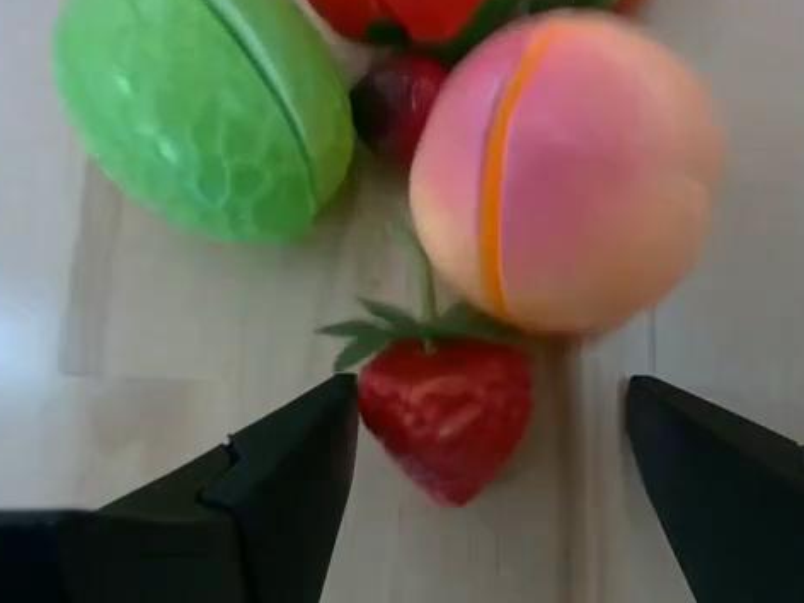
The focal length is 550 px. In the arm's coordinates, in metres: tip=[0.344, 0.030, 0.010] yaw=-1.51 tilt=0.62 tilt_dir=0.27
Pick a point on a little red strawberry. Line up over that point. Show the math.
Little red strawberry: pixel (443, 413)
Where the gripper would land: (495, 398)
Gap right in the picture ≈ -0.008 m
Gap up in the picture ≈ -0.004 m
Picture right, in the arm's axes = (cos(yaw), sin(yaw)) = (cos(-1.51), sin(-1.51)) = (0.061, -0.998)
Picture up, in the arm's axes = (-sin(yaw), cos(yaw)) = (0.998, 0.061)
Move = gap right × picture right + gap up × picture up = -0.008 × (0.061, -0.998) + (-0.004) × (0.998, 0.061) = (-0.004, 0.008) m
Goal = tip + move = (0.344, 0.030) + (-0.004, 0.008) = (0.340, 0.038) m
Length of the move = √((-0.004)² + 0.008²) = 0.009 m
Lined up already (within 0.02 m)? 0.009 < 0.02, so yes
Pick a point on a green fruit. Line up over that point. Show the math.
Green fruit: pixel (205, 106)
Where the gripper would land: (495, 398)
Gap right in the picture ≈ -0.045 m
Gap up in the picture ≈ 0.046 m
Picture right, in the arm's axes = (cos(yaw), sin(yaw)) = (cos(-1.51), sin(-1.51)) = (0.061, -0.998)
Picture up, in the arm's axes = (-sin(yaw), cos(yaw)) = (0.998, 0.061)
Move = gap right × picture right + gap up × picture up = -0.045 × (0.061, -0.998) + 0.046 × (0.998, 0.061) = (0.043, 0.048) m
Goal = tip + move = (0.344, 0.030) + (0.043, 0.048) = (0.387, 0.078) m
Length of the move = √(0.043² + 0.048²) = 0.064 m
Lined up already (within 0.02 m)? 0.064 ≥ 0.02, so no
